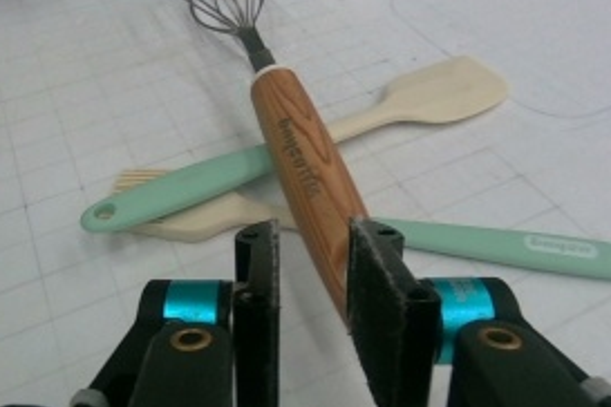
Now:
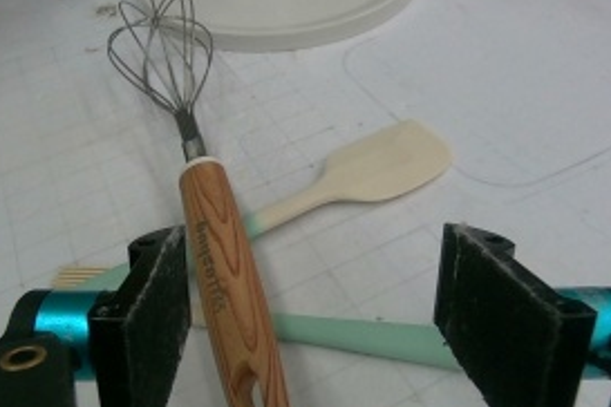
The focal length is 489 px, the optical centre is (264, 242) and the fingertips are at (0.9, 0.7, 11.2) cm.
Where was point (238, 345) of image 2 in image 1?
[338, 224]
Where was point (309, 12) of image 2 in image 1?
out of view
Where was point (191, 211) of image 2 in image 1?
[271, 110]
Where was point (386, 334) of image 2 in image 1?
[466, 235]
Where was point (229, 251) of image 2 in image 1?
[317, 143]
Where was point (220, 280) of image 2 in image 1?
[312, 168]
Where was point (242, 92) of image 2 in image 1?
[292, 26]
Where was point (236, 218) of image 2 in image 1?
[317, 118]
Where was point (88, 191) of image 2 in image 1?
[143, 106]
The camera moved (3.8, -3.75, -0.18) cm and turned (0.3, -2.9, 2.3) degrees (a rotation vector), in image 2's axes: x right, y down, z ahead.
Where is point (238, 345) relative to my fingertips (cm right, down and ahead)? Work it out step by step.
Match in image 1: (338, 224)
Lens distortion: small
With the camera's turn undone = (338, 224) rotated by (-0.3, 2.9, -2.3) degrees = (363, 223)
Shift in x = 363 - 238 = 125 px
Pixels from centre = 363 - 264 = 99 px
Depth = (focal length × move right - pixels from centre × move ahead) / shift = (489 × 3.8 - 99 × (-0.18)) / 125 = (1858.2 - (-17.82)) / 125 = 1876.02 / 125 = 15.0 cm
Right of the camera = (x - centre x) × depth / focal length = (238 - 264) × 15.0 / 489 = -0.8 cm
Down from the camera = (y - centre y) × depth / focal length = (345 - 242) × 15.0 / 489 = 3.2 cm
Offset = (right, down, depth) - fingertips = (-0.8, 3.2, 15.0) - (0.9, 0.7, 11.2) = (-1.7, 2.5, 3.8) cm
If I closed now, would that point be between the fingertips? no
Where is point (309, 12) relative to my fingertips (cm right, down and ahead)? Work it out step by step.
Match in image 1: out of view, so can't triangulate
Depth by eye ≈ 31.2 cm
Right of the camera ≈ 2.9 cm
Down from the camera ≈ -14.9 cm
Offset = (right, down, depth) - fingertips = (2.9, -14.9, 31.2) - (0.9, 0.7, 11.2) = (2.0, -15.6, 20.0) cm
If I closed now, would that point be between the fingertips? no
